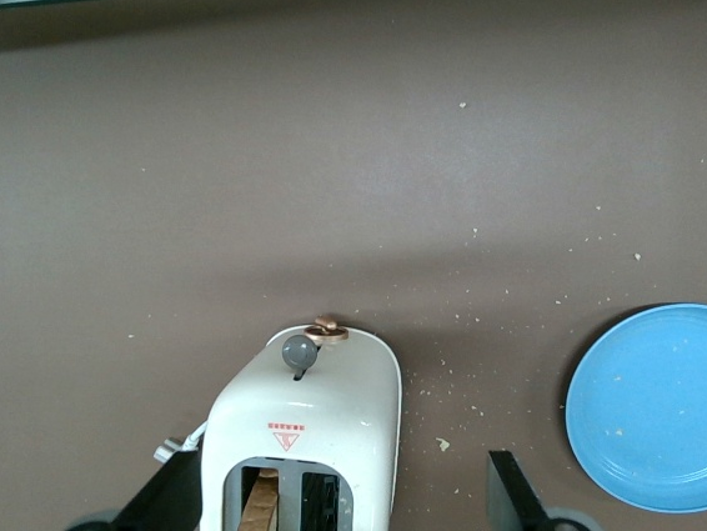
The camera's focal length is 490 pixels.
> What is the distance between the camera and the surface at (371, 305)?
A. 46.3 cm
B. 85.1 cm
C. 25.2 cm
A. 46.3 cm
> What's the depth of the surface at (690, 55) in this frame?
A. 18.4 cm
B. 40.2 cm
B. 40.2 cm
> Could you estimate how far the surface at (506, 50) is from the camera?
A. 42.1 cm
B. 9.3 cm
C. 19.8 cm
D. 89.4 cm
A. 42.1 cm
> the camera and the surface at (139, 99) less than 30 cm apart?
A. Yes
B. No
B. No
